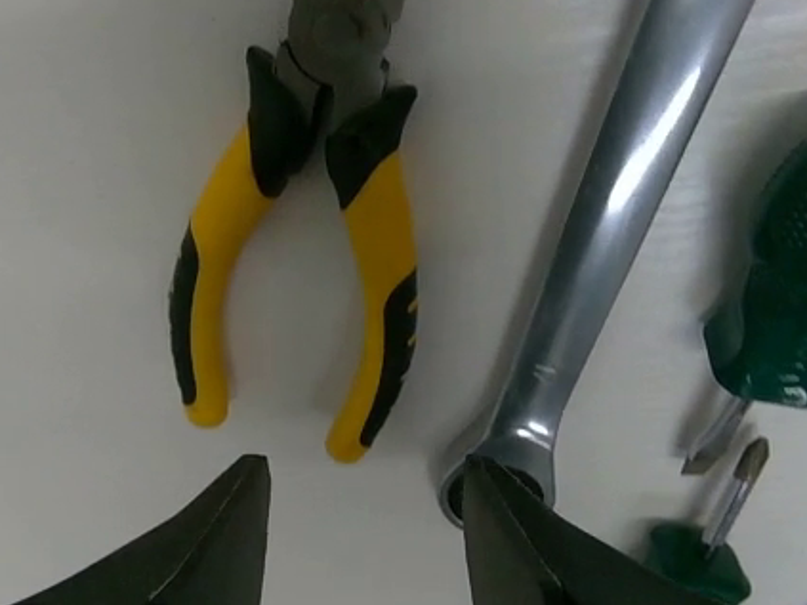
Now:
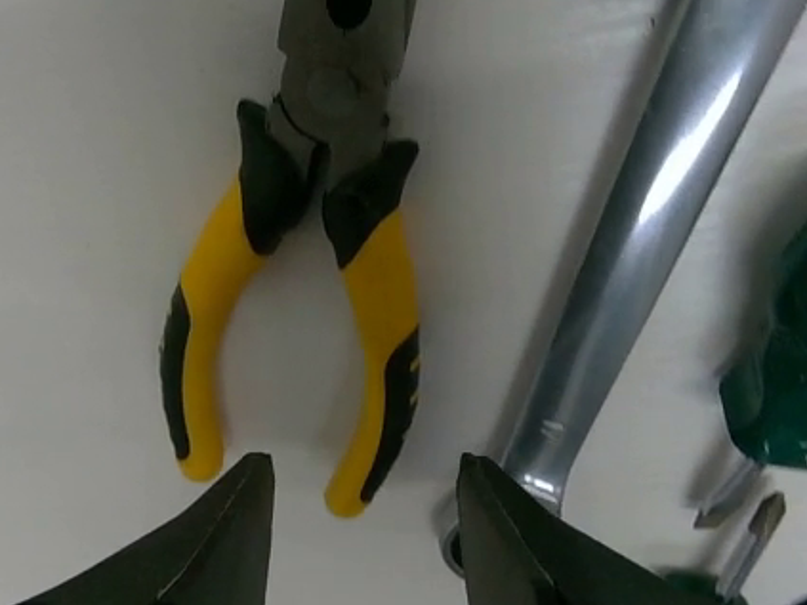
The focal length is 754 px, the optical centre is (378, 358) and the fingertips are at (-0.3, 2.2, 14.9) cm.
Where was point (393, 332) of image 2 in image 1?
[392, 271]
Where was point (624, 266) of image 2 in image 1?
[611, 207]
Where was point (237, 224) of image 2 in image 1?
[245, 166]
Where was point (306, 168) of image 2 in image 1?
[310, 111]
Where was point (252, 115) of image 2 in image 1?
[260, 61]
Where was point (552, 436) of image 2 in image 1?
[544, 379]
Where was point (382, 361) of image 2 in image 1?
[381, 300]
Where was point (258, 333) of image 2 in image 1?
[263, 279]
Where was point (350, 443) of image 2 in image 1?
[350, 385]
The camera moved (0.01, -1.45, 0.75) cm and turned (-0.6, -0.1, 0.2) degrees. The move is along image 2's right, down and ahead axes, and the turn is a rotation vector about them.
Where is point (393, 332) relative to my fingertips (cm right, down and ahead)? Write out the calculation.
In image 1: (392, 271)
Lens distortion: small
With the camera's turn undone = (392, 271) rotated by (0.6, 0.1, -0.2) degrees = (393, 263)
Disparity in y = 263 - 332 = -69 px
Pixels from centre = 263 - 358 = -95 px
Depth = (focal length * move down - pixels from centre * move ahead) / disparity = (754 * (-1.45) - (-95) * 0.75) / (-69) = (-1093.3 - (-71.25)) / (-69) = -1022.05 / (-69) = 14.8 cm
Right of the camera = (x - centre x) * depth / focal length = (393 - 378) * 14.8 / 754 = 0.3 cm
Down from the camera = (y - centre y) * depth / focal length = (332 - 358) * 14.8 / 754 = -0.5 cm
Offset = (right, down, depth) - fingertips = (0.3, -0.5, 14.8) - (-0.3, 2.2, 14.9) = (0.6, -2.7, -0.1) cm
Between the fingers? no
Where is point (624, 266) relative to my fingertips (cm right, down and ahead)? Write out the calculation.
In image 1: (611, 207)
Lens distortion: small
With the camera's turn undone = (611, 207) rotated by (0.6, 0.1, -0.2) degrees = (612, 198)
Disparity in y = 198 - 266 = -68 px
Pixels from centre = 198 - 358 = -160 px
Depth = (focal length * move down - pixels from centre * move ahead) / disparity = (754 * (-1.45) - (-160) * 0.75) / (-68) = (-1093.3 - (-120)) / (-68) = -973.3 / (-68) = 14.3 cm
Right of the camera = (x - centre x) * depth / focal length = (624 - 378) * 14.3 / 754 = 4.7 cm
Down from the camera = (y - centre y) * depth / focal length = (266 - 358) * 14.3 / 754 = -1.7 cm
Offset = (right, down, depth) - fingertips = (4.7, -1.7, 14.3) - (-0.3, 2.2, 14.9) = (5.0, -3.9, -0.6) cm
Between the fingers? no
